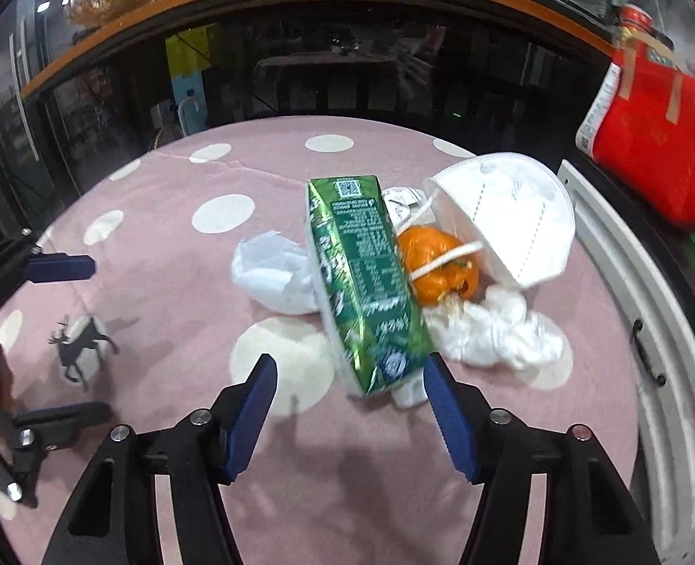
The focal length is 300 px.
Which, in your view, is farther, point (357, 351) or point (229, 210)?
point (229, 210)

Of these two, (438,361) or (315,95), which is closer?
(438,361)

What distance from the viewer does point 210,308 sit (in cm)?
20.6

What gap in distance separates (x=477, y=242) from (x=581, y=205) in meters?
0.45

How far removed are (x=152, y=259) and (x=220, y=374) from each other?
15.1cm

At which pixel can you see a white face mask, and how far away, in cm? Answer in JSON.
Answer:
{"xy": [515, 215], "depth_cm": 19.1}

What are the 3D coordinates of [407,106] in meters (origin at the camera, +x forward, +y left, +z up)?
(0.950, -0.222, 0.659)

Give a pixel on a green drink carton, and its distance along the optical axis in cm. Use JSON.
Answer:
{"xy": [360, 282], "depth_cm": 14.1}

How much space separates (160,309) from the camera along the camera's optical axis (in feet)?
0.67

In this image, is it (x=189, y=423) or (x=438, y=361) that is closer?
(x=189, y=423)

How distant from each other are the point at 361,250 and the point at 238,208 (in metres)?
0.20

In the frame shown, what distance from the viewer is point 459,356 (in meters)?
0.17

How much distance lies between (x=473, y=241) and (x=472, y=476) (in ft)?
0.40

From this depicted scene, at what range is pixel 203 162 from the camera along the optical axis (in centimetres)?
37.1

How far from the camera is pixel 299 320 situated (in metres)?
0.20

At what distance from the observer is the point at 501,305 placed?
0.542 feet

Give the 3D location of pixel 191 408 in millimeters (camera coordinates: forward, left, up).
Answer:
(156, 98, -79)

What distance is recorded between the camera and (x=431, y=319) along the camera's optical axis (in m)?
0.18

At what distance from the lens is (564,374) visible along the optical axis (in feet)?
0.55
